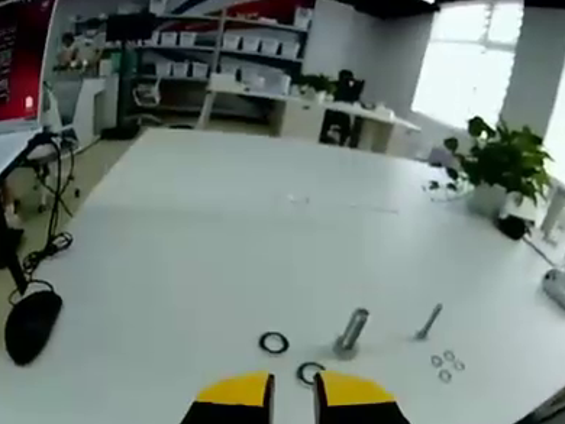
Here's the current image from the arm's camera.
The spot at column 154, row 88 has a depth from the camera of 12.6 feet.
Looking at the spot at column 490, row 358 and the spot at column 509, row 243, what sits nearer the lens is the spot at column 490, row 358.
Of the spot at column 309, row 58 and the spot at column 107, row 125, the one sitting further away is the spot at column 309, row 58.
